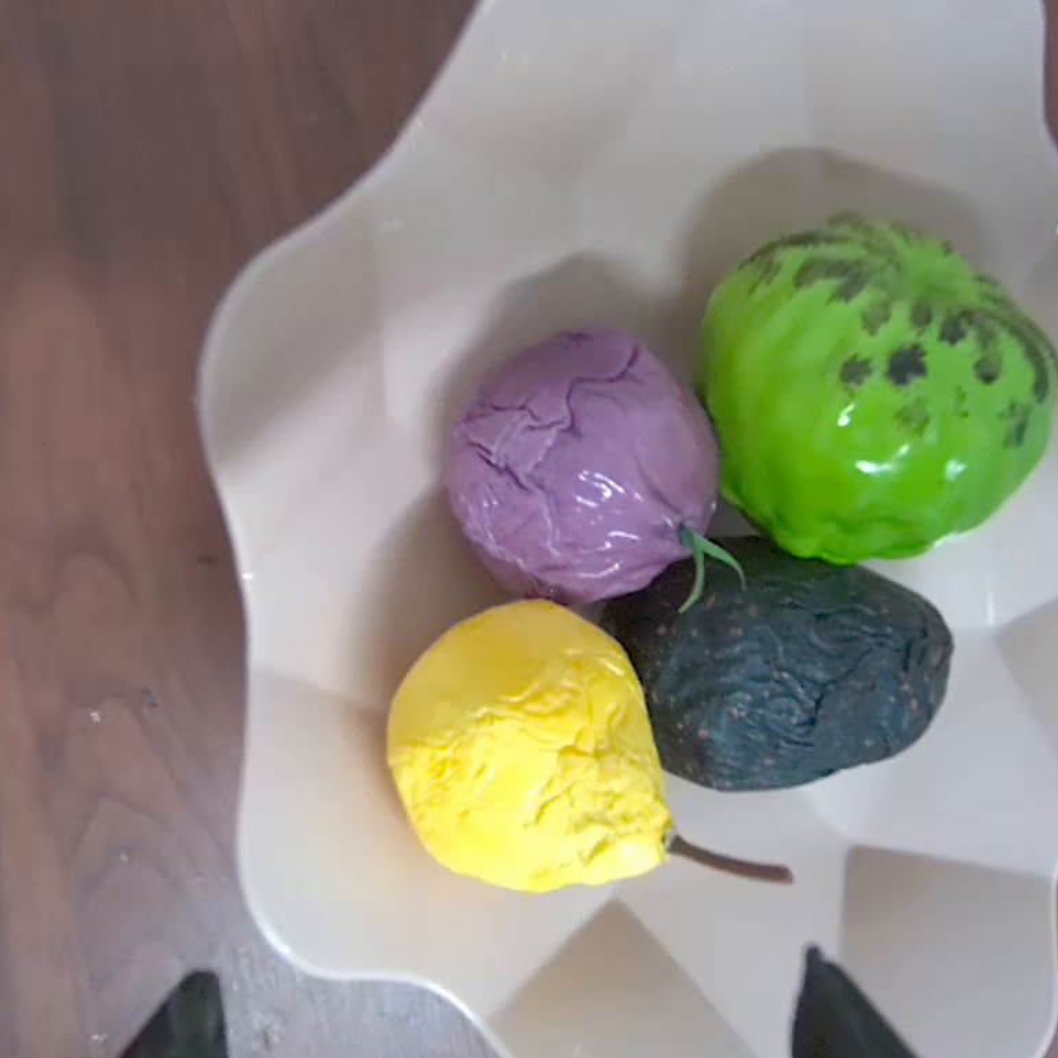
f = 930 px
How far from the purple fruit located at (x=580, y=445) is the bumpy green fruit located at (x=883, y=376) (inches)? 2.4 inches
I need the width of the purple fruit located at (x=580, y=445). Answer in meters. 0.056 meters
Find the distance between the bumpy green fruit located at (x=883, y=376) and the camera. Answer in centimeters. 18.3 centimeters
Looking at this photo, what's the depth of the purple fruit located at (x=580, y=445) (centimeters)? 18.8 centimeters
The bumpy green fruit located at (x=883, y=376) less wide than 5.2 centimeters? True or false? False
